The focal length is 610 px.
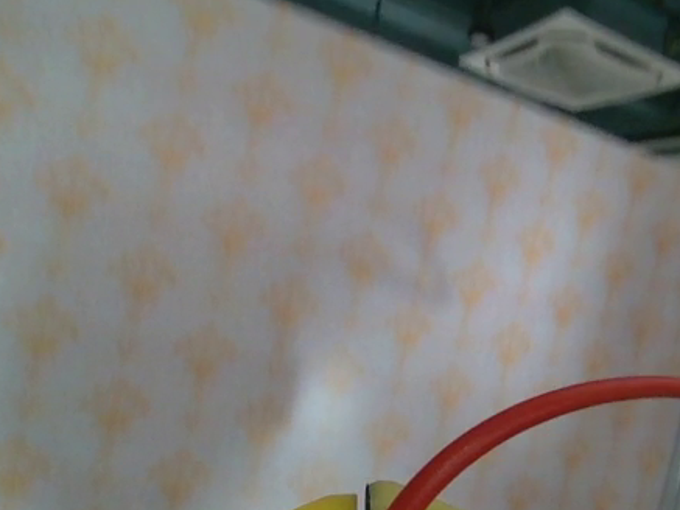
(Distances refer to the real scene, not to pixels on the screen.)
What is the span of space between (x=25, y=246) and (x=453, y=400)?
0.47 m

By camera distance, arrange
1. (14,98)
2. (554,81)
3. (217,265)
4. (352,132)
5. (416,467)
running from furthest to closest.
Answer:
(554,81) → (416,467) → (352,132) → (217,265) → (14,98)

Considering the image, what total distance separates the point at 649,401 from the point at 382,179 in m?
0.51

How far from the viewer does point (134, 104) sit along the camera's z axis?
552mm

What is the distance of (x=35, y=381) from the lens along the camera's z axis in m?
0.53

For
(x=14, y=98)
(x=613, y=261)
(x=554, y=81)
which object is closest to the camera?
(x=14, y=98)

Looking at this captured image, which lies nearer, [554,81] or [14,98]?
[14,98]

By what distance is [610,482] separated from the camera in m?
0.80

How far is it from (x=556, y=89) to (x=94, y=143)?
255.4 centimetres

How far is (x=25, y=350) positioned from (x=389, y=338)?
35.1 centimetres

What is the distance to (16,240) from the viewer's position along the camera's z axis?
52.2cm

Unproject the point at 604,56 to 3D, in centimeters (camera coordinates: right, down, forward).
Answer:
(104.8, -78.3, 241.8)

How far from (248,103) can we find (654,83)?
106.92 inches

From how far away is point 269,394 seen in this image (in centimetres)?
61.5

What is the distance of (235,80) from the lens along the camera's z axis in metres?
0.58

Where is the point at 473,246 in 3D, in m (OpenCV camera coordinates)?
(0.154, -0.009, 0.698)

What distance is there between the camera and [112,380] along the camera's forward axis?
1.828ft

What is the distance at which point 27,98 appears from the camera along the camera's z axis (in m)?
0.52

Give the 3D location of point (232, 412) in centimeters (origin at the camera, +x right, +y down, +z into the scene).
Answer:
(-10.6, 15.7, 60.1)

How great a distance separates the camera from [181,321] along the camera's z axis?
0.58 m

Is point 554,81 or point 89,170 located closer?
point 89,170

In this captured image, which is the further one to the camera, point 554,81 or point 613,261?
point 554,81

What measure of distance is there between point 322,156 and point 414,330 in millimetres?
215
